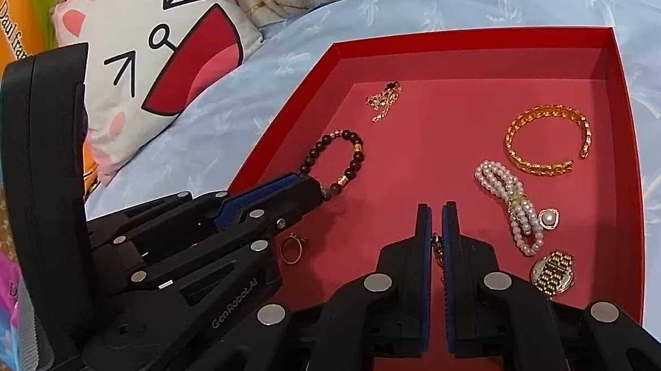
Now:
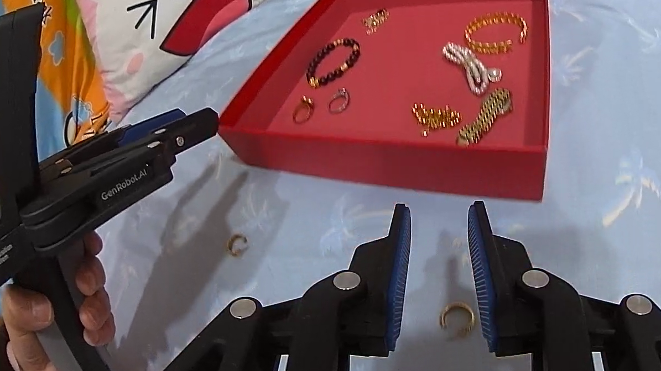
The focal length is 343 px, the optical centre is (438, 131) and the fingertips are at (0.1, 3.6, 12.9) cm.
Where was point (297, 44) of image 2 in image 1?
[291, 130]
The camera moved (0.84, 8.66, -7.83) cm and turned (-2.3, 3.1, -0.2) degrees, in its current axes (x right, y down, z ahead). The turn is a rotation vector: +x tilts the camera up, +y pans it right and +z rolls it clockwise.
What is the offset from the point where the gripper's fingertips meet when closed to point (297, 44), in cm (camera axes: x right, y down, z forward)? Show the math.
Match in image 1: (291, 130)
Lens distortion: too large to triangulate
Depth by eye: about 31.8 cm
Right of the camera: about -14.2 cm
Down from the camera: about -8.7 cm
From the fingertips = (right, down, depth) - fingertips = (-14.2, -8.7, 31.8) - (0.1, 3.6, 12.9) = (-14.3, -12.3, 18.9) cm
If I closed now, would that point be between the fingertips? no
